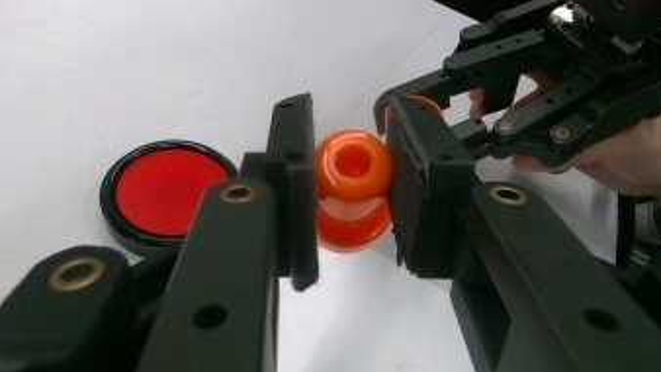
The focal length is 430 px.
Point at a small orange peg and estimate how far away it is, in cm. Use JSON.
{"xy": [352, 159], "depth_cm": 10.5}
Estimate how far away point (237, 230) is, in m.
0.07
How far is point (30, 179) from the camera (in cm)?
20.8
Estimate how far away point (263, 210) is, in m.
0.07
